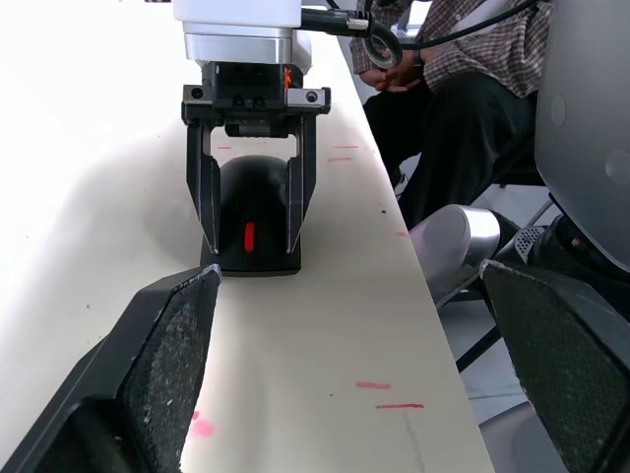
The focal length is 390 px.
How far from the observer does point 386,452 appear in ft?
0.54

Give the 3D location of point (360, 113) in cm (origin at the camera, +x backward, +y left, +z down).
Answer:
(-39.4, -4.6, -12.4)

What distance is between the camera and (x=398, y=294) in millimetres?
226

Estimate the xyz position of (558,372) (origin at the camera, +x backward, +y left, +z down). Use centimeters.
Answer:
(-7.2, -4.6, 2.6)

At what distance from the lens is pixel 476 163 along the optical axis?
858 mm

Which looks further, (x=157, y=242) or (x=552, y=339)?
(x=157, y=242)

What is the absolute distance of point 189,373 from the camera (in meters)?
0.08

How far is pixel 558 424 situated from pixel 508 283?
0.102 ft

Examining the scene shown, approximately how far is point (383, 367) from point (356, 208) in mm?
122

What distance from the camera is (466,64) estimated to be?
0.86 metres

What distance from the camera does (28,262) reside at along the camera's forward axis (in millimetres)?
235

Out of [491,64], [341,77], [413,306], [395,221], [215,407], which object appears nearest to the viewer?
[215,407]

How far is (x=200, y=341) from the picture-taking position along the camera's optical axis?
85 mm

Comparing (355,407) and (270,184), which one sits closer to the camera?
(355,407)

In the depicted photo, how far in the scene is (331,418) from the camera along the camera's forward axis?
0.17 meters

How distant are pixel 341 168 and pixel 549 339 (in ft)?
0.84

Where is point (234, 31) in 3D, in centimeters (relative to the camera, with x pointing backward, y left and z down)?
(-13.6, 2.8, -7.2)

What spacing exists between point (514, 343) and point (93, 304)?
0.697 feet

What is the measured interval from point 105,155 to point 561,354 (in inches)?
13.60

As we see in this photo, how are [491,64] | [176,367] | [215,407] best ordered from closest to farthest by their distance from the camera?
[176,367]
[215,407]
[491,64]

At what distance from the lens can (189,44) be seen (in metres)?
0.14

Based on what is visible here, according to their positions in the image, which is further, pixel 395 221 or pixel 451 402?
pixel 395 221

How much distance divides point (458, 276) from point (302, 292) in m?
0.27
